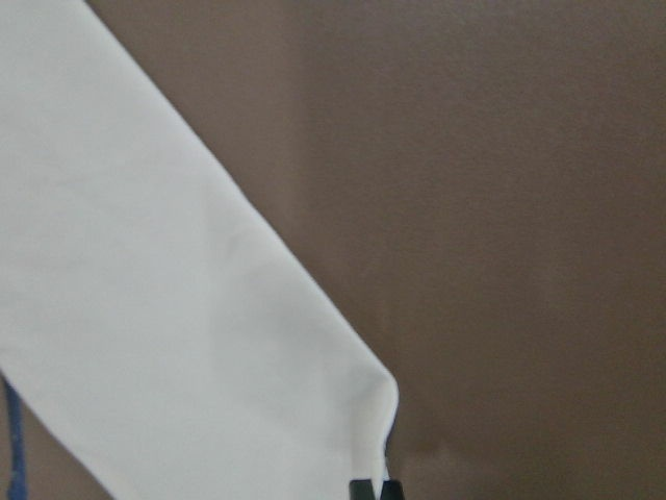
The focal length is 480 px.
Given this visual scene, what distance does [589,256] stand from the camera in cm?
15.4

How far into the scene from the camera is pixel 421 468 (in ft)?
0.55

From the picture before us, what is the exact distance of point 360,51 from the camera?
16.3 centimetres

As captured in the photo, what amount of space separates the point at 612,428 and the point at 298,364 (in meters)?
0.11

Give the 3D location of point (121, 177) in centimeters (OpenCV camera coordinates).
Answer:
(-8.1, -2.7, 18.3)

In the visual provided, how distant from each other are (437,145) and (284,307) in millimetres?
78

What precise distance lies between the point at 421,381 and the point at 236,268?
0.08 meters

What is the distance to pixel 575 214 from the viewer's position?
15.3cm

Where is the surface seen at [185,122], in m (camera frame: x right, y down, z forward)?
(-0.055, -0.046, 0.177)

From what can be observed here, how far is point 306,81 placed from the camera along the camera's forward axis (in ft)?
0.55

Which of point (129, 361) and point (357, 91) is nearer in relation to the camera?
point (357, 91)

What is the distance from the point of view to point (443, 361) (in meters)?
0.17

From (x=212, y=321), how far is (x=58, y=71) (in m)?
0.11

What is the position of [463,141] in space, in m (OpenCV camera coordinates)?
(0.043, -0.035, 0.158)

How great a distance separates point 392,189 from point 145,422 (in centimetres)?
13.1

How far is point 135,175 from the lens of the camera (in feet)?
0.60

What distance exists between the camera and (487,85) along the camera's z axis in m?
0.16

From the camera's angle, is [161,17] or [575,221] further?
[161,17]

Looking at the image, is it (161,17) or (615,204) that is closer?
(615,204)

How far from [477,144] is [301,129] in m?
0.06

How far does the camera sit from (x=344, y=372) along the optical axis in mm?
171
